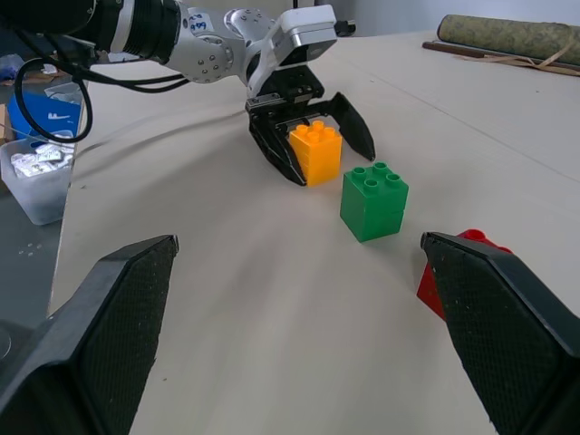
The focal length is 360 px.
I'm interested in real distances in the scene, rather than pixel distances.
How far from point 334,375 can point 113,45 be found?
0.30 meters

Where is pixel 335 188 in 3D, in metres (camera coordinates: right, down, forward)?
(0.042, -0.023, 0.293)

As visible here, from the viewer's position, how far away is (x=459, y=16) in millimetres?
669

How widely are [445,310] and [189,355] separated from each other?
13.3cm

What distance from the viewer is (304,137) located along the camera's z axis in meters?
0.28

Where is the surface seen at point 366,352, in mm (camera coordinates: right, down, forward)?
(41, 68, 177)

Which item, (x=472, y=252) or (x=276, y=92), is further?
(x=276, y=92)

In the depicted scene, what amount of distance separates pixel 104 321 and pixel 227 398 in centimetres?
12.0

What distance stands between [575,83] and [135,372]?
0.62m

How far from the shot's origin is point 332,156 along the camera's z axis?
28.7cm

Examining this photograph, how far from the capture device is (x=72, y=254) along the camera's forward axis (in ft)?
0.78

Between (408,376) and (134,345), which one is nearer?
(134,345)

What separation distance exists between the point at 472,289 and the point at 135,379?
0.07 metres

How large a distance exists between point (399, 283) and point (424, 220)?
0.218 ft

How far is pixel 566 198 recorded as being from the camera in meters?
0.27

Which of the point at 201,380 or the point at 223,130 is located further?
the point at 223,130

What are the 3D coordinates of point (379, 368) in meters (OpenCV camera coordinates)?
(0.045, 0.073, 0.170)

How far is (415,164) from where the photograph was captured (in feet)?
1.04

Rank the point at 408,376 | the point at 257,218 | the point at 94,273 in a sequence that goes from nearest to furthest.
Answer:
the point at 94,273 → the point at 408,376 → the point at 257,218

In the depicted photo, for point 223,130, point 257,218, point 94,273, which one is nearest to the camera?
point 94,273

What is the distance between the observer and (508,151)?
0.33 metres

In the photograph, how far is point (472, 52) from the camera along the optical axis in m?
0.61

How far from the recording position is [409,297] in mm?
204
